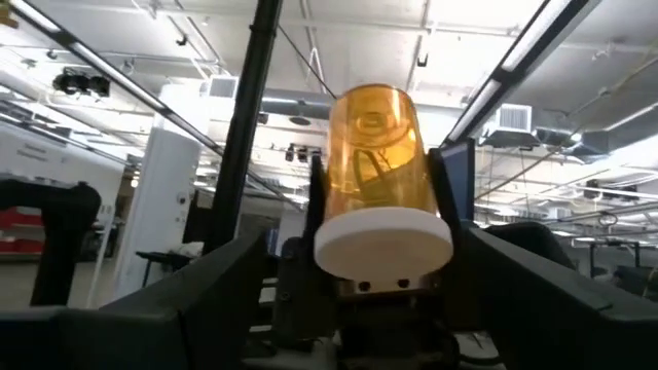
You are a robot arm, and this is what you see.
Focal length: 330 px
### Find the depth of the spot at pixel (569, 76). Round it. Say it as you would aloud.
Ten feet.

### Verify: the spot at pixel (71, 105) has smaller depth from the camera than the spot at pixel (358, 289). Return a boolean.
False

### Can you tell if the spot at pixel (542, 200) is more than 30 feet away from the camera? Return a boolean.
False

### How far away does the spot at pixel (621, 117) sit from the point where this was shot? Round it. Say it as you would aloud.
Eleven feet.

